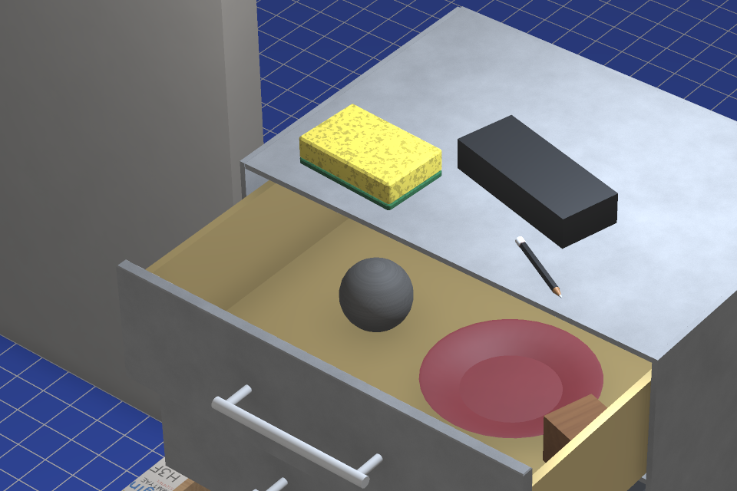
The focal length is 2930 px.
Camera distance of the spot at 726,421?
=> 2.54 metres
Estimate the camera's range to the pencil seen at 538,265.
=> 2.47 metres
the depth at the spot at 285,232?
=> 2.68 metres
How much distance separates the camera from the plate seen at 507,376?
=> 2.57 metres
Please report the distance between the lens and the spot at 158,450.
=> 4.36 metres
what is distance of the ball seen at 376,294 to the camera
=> 2.58 metres
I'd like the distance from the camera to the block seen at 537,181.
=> 2.53 metres
